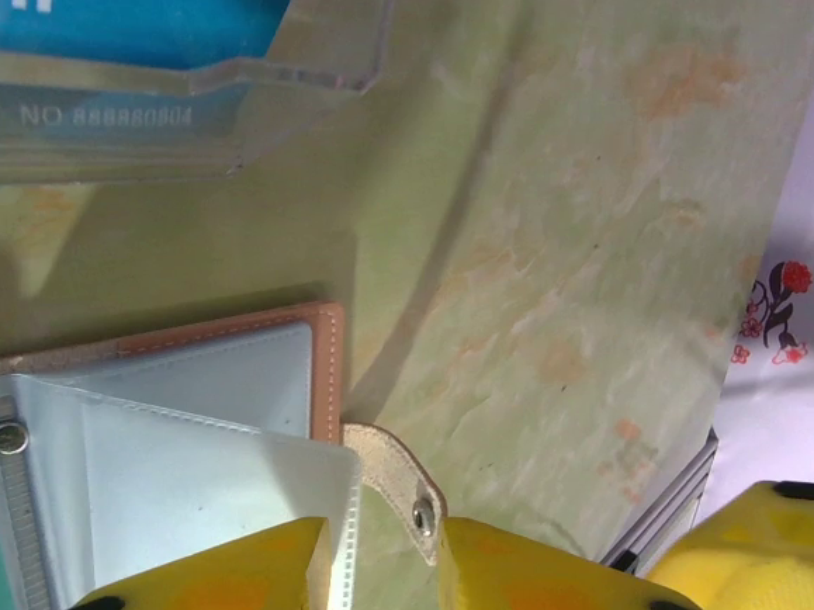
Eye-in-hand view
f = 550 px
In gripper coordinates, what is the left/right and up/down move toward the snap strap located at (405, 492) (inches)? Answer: It's 0.2 inches to the right and 1.7 inches down in the gripper's frame.
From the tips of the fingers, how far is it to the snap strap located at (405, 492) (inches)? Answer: Estimated at 2.5 inches.
